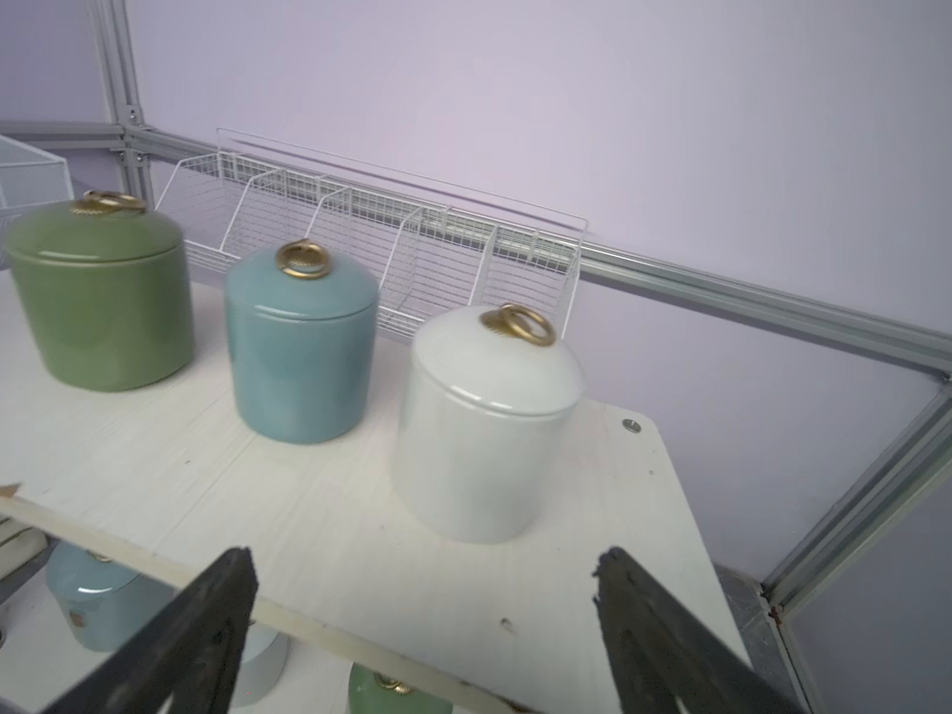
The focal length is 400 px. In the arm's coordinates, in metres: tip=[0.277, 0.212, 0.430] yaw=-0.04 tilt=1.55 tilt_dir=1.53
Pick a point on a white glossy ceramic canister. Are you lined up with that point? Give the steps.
White glossy ceramic canister: pixel (494, 390)
Spot straight below the gripper: below the picture
Offset right in the picture ≈ 0.025 m
Offset up in the picture ≈ 0.064 m
Picture right, in the arm's axes = (cos(yaw), sin(yaw)) = (cos(-0.04), sin(-0.04)) = (0.999, -0.040)
Picture up, in the arm's axes = (-sin(yaw), cos(yaw)) = (0.040, 0.999)
Move = offset right × picture right + offset up × picture up = 0.025 × (0.999, -0.040) + 0.064 × (0.040, 0.999) = (0.028, 0.063) m
New position = tip + move = (0.277, 0.212) + (0.028, 0.063) = (0.305, 0.275) m
Length of the move = √(0.028² + 0.063²) = 0.069 m
Lined up (within 0.02 m)? 0.069 ≥ 0.02, so no
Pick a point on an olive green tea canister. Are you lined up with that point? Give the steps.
Olive green tea canister: pixel (97, 256)
Spot straight below the gripper: below the picture
Offset right in the picture ≈ -0.156 m
Offset up in the picture ≈ 0.122 m
Picture right, in the arm's axes = (cos(yaw), sin(yaw)) = (cos(-0.04), sin(-0.04)) = (0.999, -0.040)
Picture up, in the arm's axes = (-sin(yaw), cos(yaw)) = (0.040, 0.999)
Move = offset right × picture right + offset up × picture up = -0.156 × (0.999, -0.040) + 0.122 × (0.040, 0.999) = (-0.151, 0.128) m
New position = tip + move = (0.277, 0.212) + (-0.151, 0.128) = (0.126, 0.340) m
Length of the move = √((-0.151)² + 0.128²) = 0.198 m
Lined up (within 0.02 m)? 0.198 ≥ 0.02, so no
